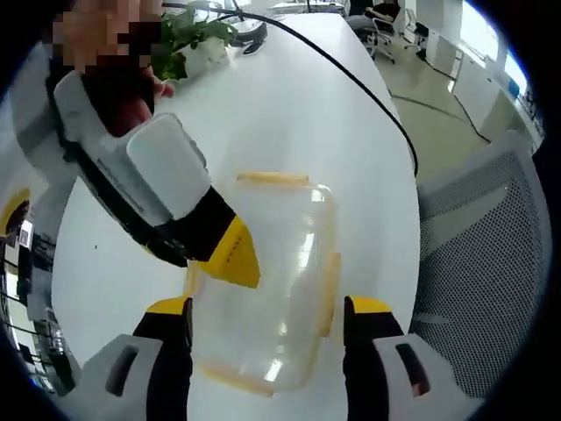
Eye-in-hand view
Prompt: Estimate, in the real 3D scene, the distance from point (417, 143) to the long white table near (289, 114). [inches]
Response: Around 53.5 in

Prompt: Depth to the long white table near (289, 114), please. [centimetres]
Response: Around 28.2 cm

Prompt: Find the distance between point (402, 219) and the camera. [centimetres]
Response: Around 18.6 cm

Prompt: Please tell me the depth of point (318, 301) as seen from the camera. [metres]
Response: Around 0.175 m

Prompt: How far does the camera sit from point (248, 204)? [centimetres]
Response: Around 23.3 cm

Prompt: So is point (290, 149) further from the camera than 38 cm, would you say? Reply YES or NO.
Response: NO

